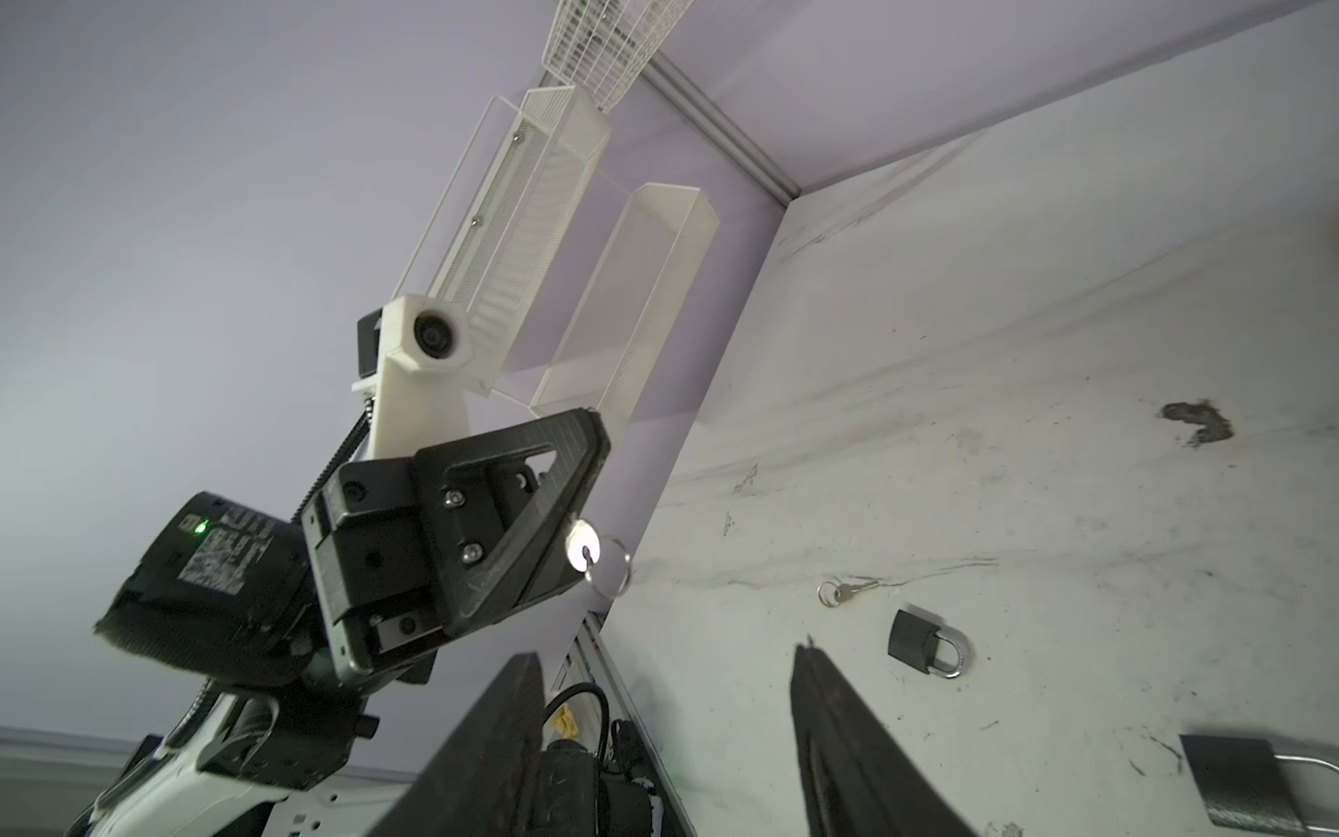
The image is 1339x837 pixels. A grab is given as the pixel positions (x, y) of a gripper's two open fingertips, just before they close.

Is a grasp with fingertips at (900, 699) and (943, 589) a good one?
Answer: Yes

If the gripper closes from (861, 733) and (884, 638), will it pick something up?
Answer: No

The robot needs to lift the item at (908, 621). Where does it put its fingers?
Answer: [[921, 689], [941, 608]]

